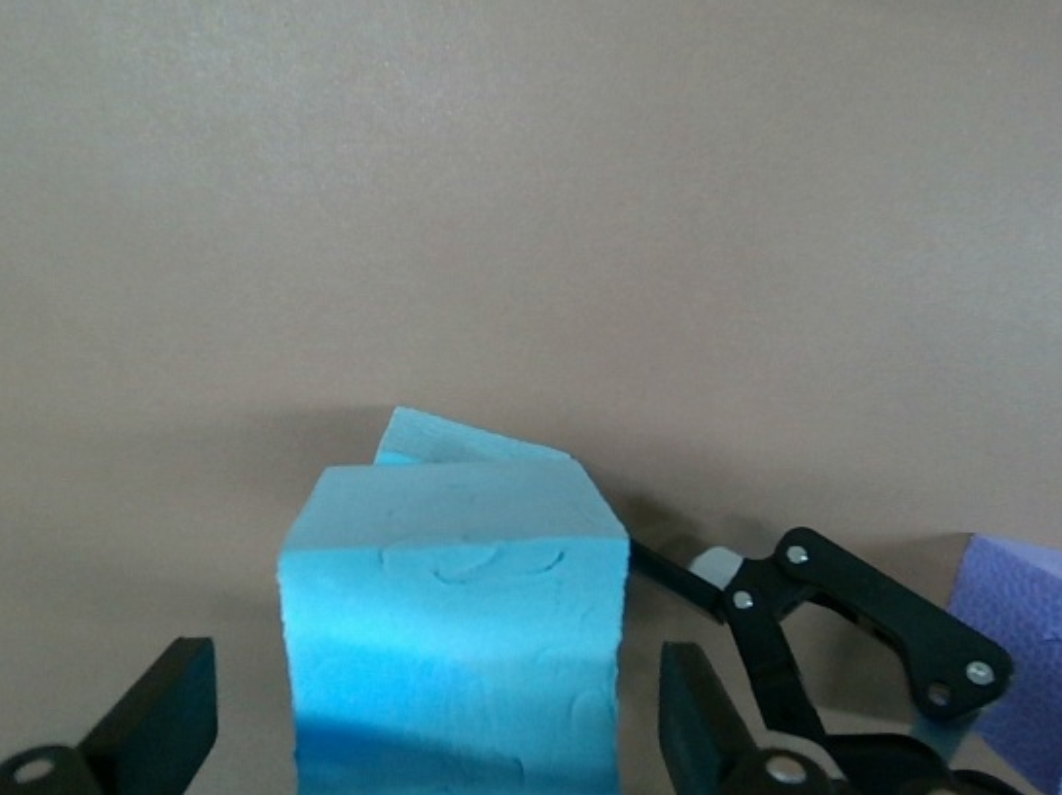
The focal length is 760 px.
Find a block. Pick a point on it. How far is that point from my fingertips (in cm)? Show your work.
Where the fingertips would meet: at (441, 658), depth ≈ 16.4 cm
Block: at (1033, 597), depth ≈ 22.9 cm
Forward = object depth − fingertip depth = 22.9 − 16.4 = 6.5 cm
Right of the fingertips ≈ 17.7 cm
Down from the fingertips ≈ 0.6 cm
Total distance = √(forward² + right² + down²) = √(6.5² + 17.7² + 0.6²) = 18.9 cm
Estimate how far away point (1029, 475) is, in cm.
25.8
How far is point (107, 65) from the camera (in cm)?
22.4
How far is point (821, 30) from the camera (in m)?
0.233
